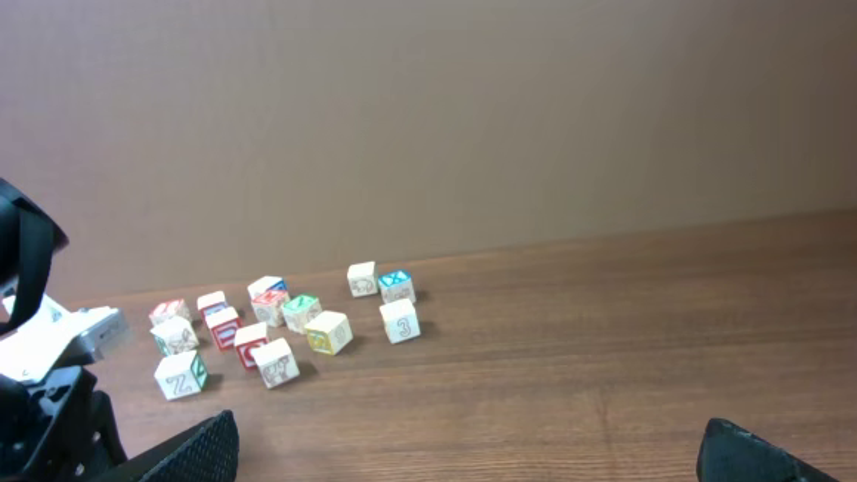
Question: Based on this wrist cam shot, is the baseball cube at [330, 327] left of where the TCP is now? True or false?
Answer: True.

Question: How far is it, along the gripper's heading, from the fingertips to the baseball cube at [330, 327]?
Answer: Around 12.7 in.

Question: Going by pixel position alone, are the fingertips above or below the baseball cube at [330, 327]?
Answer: Below.

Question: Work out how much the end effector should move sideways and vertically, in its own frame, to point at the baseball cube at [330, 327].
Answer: 5.3 in to the left; 6.9 in down.

